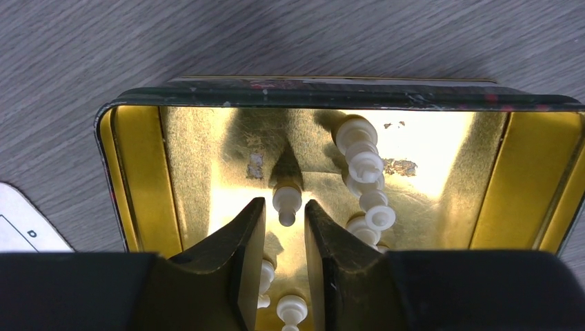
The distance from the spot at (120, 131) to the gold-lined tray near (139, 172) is 0.9 inches.
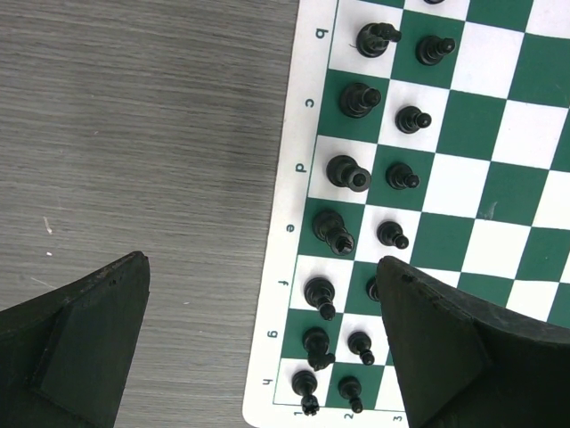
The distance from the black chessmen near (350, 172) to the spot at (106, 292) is 5.2 inches.
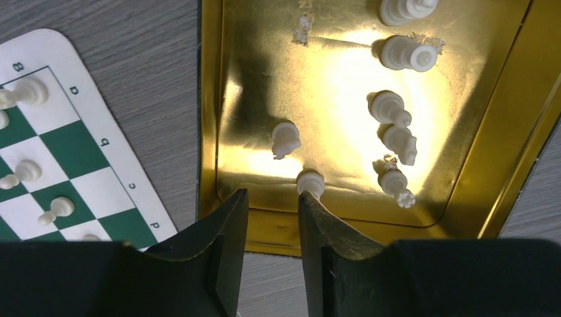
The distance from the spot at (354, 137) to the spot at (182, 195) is 5.3 inches.
